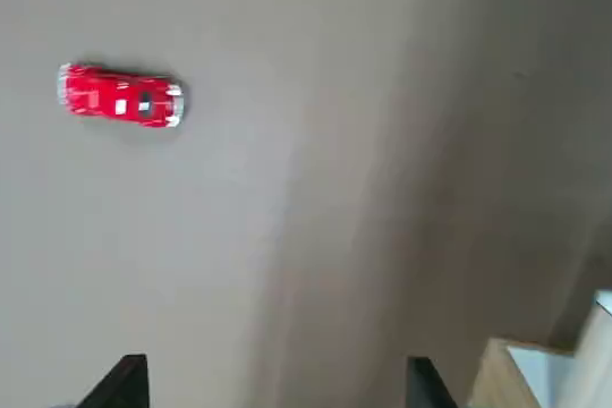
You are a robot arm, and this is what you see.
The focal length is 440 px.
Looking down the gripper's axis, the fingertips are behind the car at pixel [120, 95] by 25.1 centimetres.
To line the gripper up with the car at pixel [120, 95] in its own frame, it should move 15.9 centimetres left and 13.1 centimetres up.
